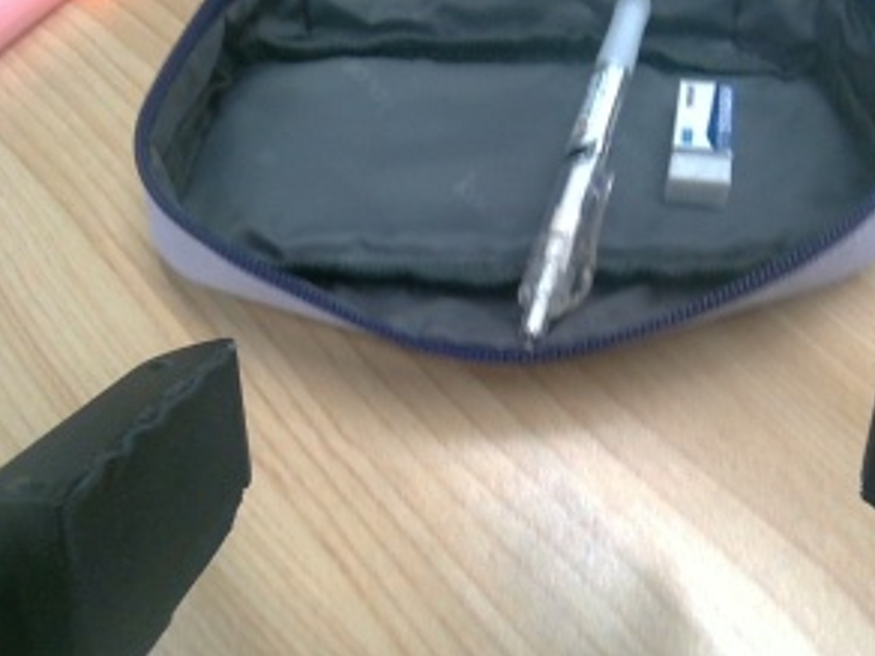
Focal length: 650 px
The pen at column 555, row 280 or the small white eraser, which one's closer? pen
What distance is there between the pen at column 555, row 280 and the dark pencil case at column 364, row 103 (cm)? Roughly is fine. 10
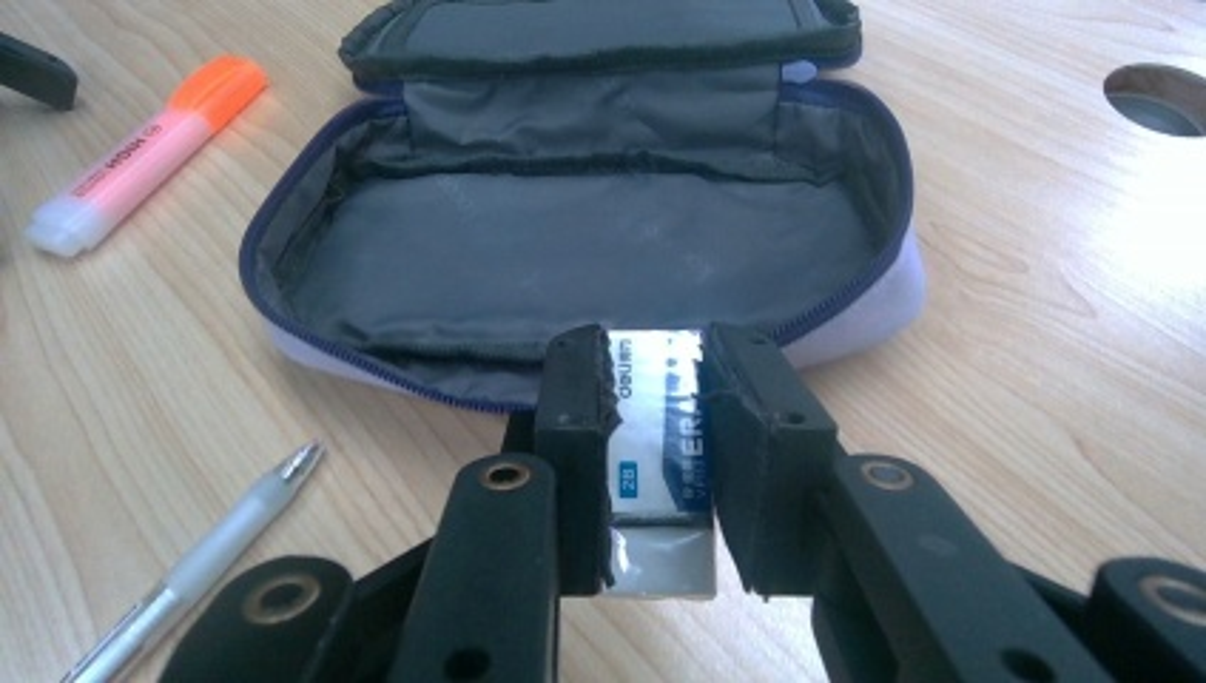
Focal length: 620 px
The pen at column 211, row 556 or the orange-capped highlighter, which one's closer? pen
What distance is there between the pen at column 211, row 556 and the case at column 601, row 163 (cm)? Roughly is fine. 19
